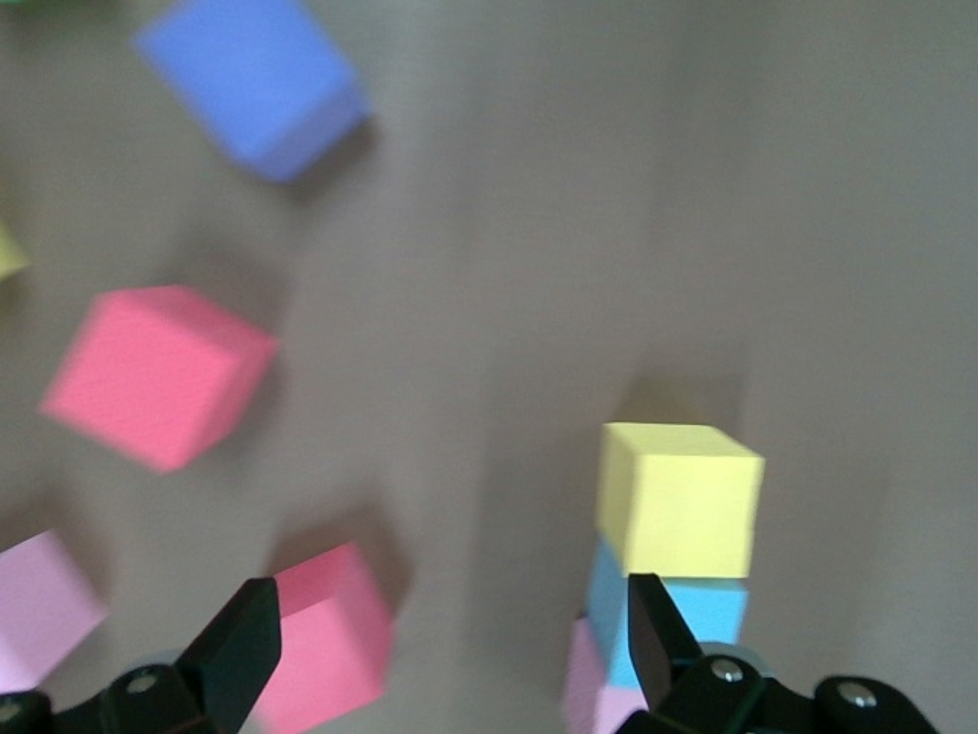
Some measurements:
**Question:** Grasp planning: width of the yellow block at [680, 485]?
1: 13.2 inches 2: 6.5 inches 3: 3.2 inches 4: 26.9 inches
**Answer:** 3

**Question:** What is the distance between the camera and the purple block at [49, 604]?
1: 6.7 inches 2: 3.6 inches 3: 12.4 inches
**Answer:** 3

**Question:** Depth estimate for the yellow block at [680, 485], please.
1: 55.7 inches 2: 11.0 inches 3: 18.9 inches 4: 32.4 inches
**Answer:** 2

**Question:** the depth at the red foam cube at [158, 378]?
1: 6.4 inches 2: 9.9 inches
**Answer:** 2

